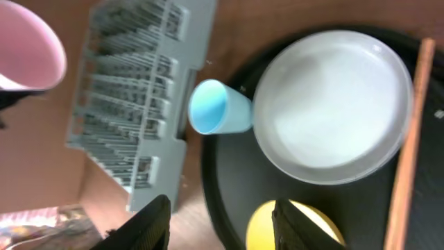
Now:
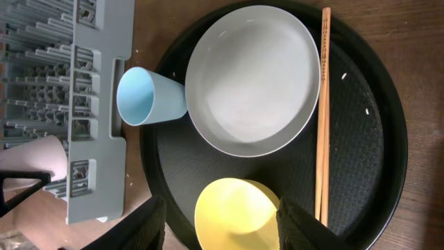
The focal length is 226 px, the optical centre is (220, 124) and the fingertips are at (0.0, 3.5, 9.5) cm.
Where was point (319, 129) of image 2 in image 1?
[401, 168]
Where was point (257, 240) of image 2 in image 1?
out of view
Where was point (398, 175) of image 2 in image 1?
out of view
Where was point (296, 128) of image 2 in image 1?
[370, 162]
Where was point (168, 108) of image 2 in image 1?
[235, 121]
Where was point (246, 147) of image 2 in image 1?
[309, 172]
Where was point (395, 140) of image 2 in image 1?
out of view
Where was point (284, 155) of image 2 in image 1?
[353, 189]
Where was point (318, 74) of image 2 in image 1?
[407, 109]
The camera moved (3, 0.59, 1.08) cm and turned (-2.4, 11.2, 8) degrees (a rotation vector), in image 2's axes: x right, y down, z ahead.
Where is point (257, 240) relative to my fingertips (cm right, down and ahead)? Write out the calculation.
Match in image 1: out of view, so can't triangulate
Depth by eye ~ 29.1 cm
Right of the camera ~ 4.9 cm
Down from the camera ~ 15.1 cm
From the fingertips = (right, down, depth) - fingertips = (4.9, 15.1, 29.1) - (0.0, 3.5, 9.5) = (4.9, 11.6, 19.6) cm
If I closed now, would that point be between the fingertips? no
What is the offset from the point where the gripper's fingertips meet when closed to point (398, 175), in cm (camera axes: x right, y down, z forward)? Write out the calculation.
Match in image 1: out of view, so can't triangulate
Depth by eye ~ 20.3 cm
Right of the camera ~ 16.2 cm
Down from the camera ~ 4.6 cm
From the fingertips = (right, down, depth) - fingertips = (16.2, 4.6, 20.3) - (0.0, 3.5, 9.5) = (16.2, 1.1, 10.8) cm
If I closed now, would that point be between the fingertips? no
